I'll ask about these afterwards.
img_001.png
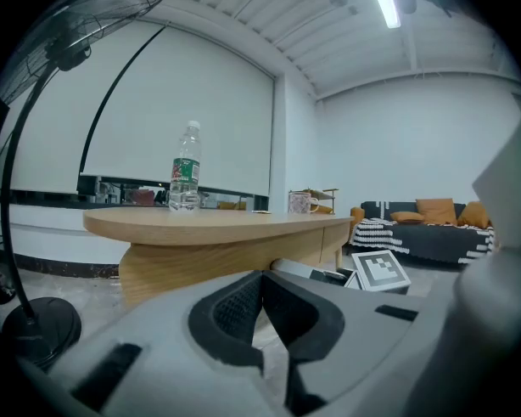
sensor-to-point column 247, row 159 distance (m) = 1.3
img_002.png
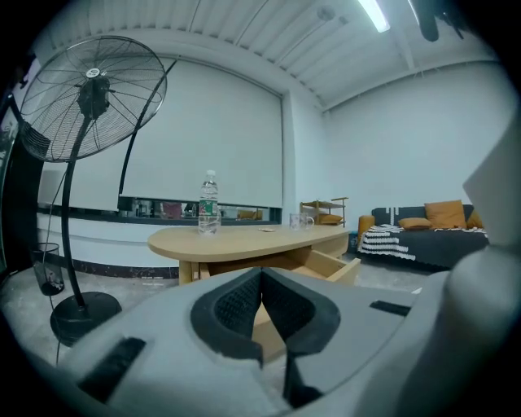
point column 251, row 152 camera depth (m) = 1.4
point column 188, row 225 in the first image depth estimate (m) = 0.1
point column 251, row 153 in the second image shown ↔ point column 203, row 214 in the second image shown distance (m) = 1.2
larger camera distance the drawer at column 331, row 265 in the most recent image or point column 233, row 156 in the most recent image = point column 233, row 156 in the most recent image
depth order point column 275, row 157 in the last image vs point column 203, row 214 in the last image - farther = point column 275, row 157 in the last image
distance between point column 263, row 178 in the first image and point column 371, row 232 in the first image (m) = 1.3
